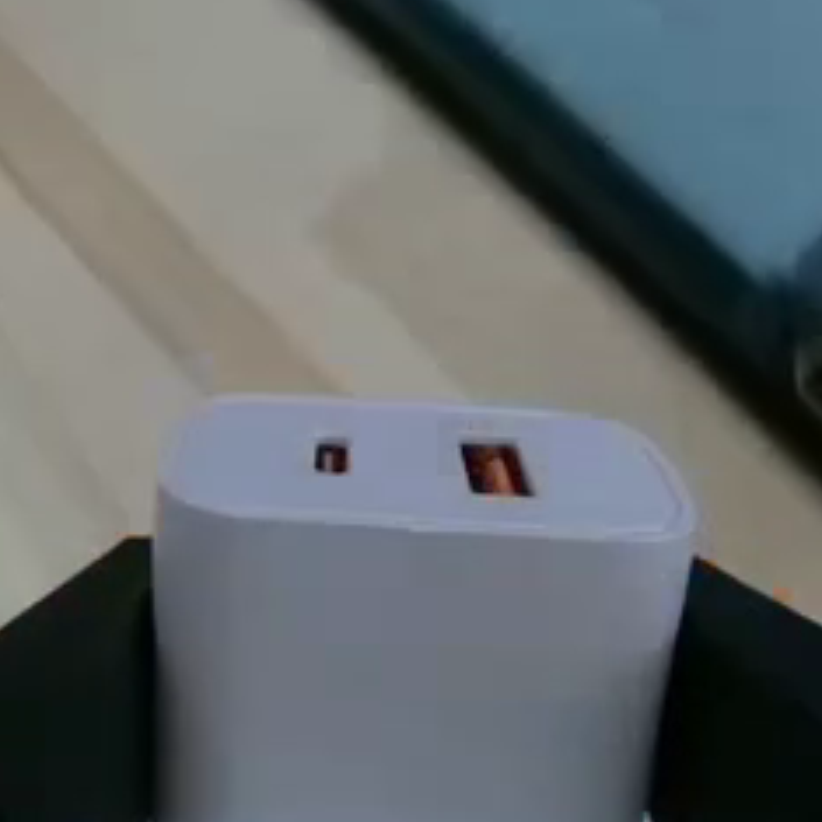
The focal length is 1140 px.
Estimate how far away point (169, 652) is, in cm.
8.4
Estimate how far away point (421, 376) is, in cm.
27.0
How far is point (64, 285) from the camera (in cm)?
27.2
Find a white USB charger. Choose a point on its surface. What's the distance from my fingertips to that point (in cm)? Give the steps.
Where the fingertips would meet: at (384, 587), depth ≈ 11.0 cm
White USB charger: at (424, 666), depth ≈ 8.1 cm
Ahead = object depth − fingertip depth = 8.1 − 11.0 = -2.9 cm
Right of the fingertips ≈ 0.0 cm
Down from the fingertips ≈ 0.1 cm
Straight-line distance = √(ahead² + right² + down²) = √((-2.9)² + 0.0² + 0.1²) = 2.9 cm
